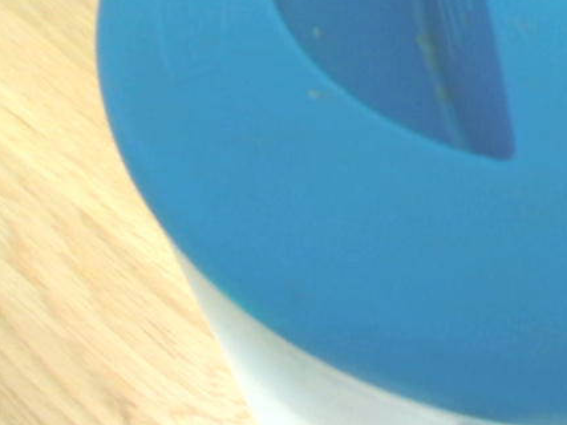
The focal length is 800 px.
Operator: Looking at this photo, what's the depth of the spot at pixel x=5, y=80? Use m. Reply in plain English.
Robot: I'd estimate 0.388 m.
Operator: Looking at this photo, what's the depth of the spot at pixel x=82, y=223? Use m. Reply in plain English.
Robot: I'd estimate 0.381 m.
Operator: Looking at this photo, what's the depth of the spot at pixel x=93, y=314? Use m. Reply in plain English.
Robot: I'd estimate 0.375 m.
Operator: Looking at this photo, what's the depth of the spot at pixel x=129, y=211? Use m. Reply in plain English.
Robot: I'd estimate 0.381 m.
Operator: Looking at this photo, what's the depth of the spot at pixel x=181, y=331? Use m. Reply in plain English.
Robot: I'd estimate 0.374 m.
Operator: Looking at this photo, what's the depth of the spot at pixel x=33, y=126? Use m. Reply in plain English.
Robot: I'd estimate 0.386 m.
